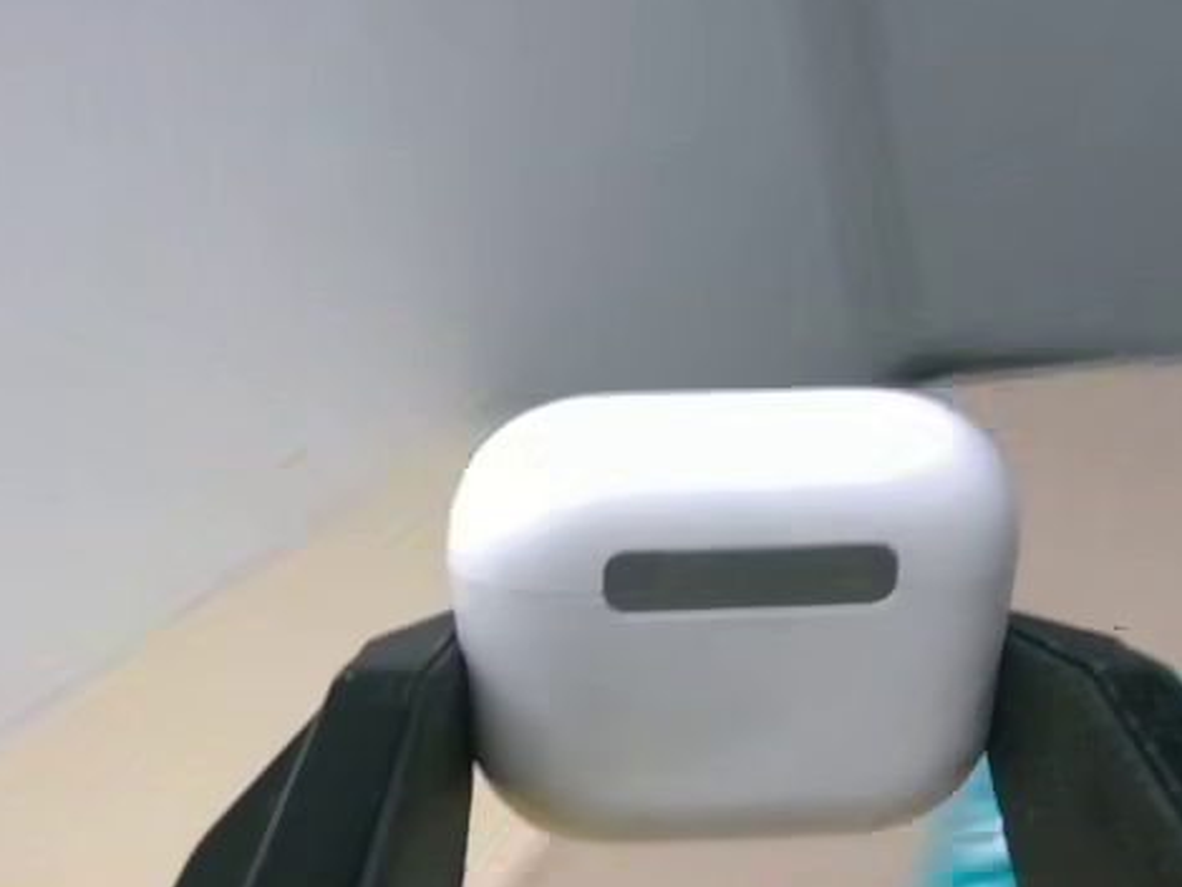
> To pick up the white case, how wide is it across?
About 0.046 metres.
